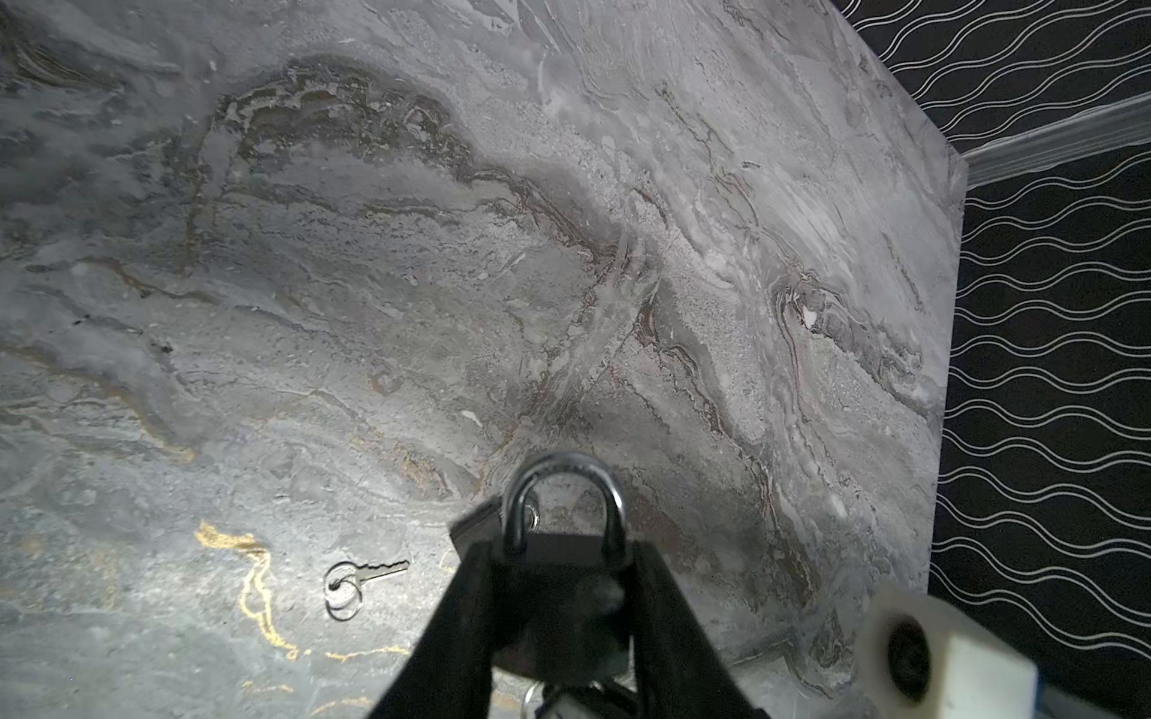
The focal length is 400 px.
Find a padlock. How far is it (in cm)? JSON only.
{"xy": [561, 637], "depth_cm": 8.3}
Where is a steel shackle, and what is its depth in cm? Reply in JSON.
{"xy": [561, 462], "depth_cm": 8.4}
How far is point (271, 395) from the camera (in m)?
0.192
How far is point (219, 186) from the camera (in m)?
0.185
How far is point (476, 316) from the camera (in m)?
0.238
